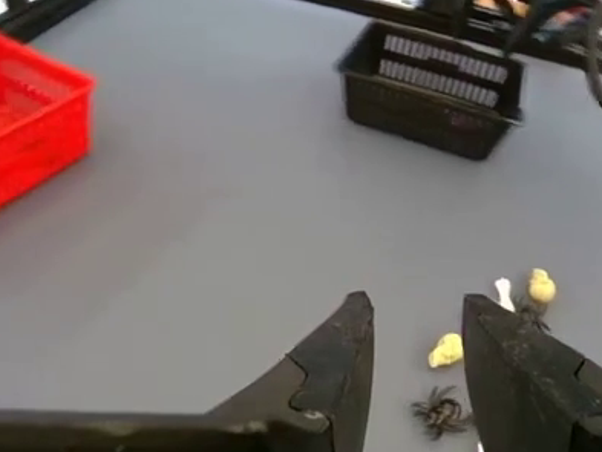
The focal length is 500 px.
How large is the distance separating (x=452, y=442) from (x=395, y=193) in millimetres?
187

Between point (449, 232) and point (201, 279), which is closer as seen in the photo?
point (201, 279)

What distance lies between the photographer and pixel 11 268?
307 mm

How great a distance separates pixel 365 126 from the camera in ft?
1.414

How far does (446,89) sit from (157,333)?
0.346 m

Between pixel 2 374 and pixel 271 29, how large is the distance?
0.412 metres

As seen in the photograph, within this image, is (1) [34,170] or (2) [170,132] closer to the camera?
(1) [34,170]

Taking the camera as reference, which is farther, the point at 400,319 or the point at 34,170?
the point at 34,170

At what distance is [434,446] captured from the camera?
0.802ft

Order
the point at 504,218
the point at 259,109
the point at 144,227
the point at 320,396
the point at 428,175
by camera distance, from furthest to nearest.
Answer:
the point at 259,109 > the point at 428,175 > the point at 504,218 > the point at 144,227 > the point at 320,396

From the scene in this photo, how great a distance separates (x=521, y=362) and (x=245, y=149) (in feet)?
1.137

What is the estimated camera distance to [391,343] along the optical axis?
0.934 ft

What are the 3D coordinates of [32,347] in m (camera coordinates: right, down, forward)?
(-0.139, 0.063, 0.274)

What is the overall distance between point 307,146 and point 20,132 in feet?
0.638

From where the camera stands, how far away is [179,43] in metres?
0.500

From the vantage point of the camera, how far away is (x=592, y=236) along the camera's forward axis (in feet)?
1.169

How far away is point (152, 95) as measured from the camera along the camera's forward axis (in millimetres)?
438

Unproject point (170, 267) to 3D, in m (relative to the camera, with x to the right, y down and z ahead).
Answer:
(-0.079, 0.025, 0.315)

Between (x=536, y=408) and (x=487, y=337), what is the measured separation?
0.064ft

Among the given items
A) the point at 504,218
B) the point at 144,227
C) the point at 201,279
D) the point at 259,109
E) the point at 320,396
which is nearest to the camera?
the point at 320,396

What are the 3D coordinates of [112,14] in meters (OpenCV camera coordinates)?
(-0.189, -0.214, 0.529)

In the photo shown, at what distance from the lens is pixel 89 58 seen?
0.470 meters

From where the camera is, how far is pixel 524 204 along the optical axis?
37.8cm
